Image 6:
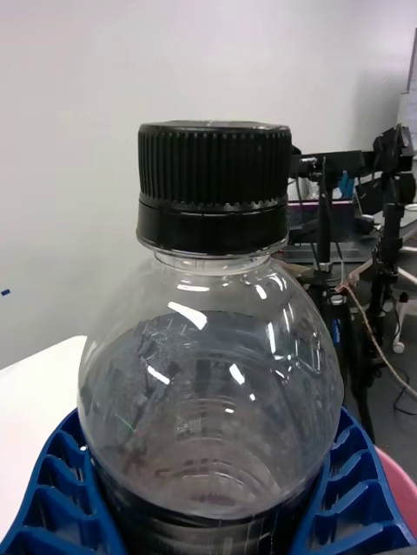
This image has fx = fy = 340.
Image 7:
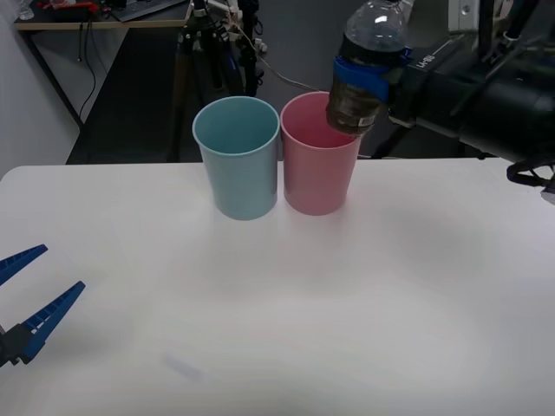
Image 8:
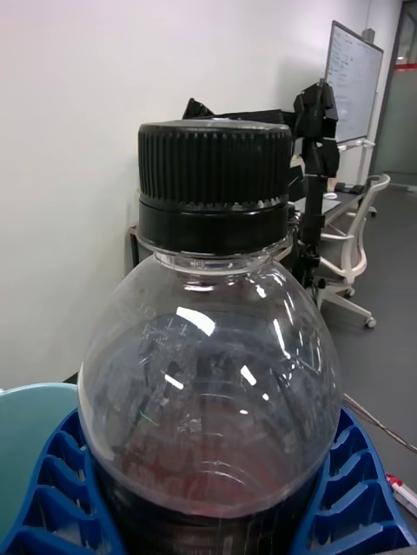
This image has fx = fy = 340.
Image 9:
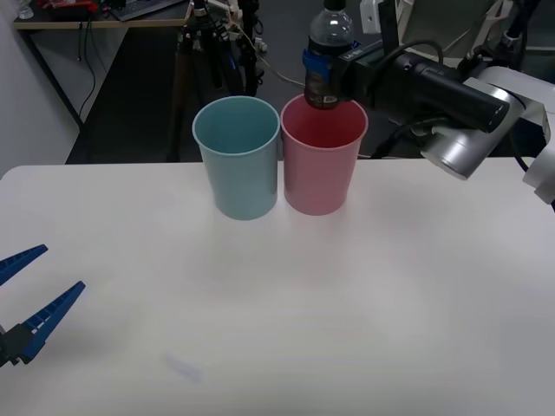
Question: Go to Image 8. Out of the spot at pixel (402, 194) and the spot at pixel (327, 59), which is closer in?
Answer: The spot at pixel (327, 59) is closest.

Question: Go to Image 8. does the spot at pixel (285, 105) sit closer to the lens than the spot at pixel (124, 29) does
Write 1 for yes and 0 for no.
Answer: 0

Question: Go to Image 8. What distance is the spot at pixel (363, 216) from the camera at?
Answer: 1.83 metres.

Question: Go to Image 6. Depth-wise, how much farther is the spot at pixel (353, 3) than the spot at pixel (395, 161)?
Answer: My estimate is 1.63 metres.

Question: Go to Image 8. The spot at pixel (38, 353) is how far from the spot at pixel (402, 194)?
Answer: Just about 5.84 metres.

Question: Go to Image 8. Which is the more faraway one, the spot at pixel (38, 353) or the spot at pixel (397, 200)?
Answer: I'd go with the spot at pixel (397, 200).

